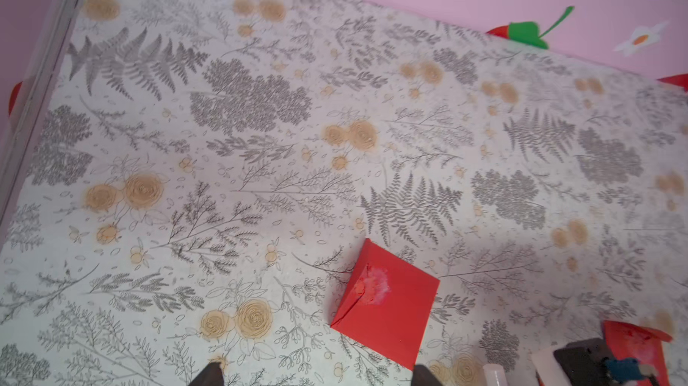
teleop check: sideways distance from claw to the red envelope at <386, 304>? In mm, please. Return JSON. Count right as positive. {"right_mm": 72}
Give the straight-line distance between the glue stick and the tool tip. In mm, please. Return JSON. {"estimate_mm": 298}
How much further along its pointing direction must the tool tip go to reach the level of the red envelope at <386, 304>? In mm, please. Return JSON. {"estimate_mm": 159}
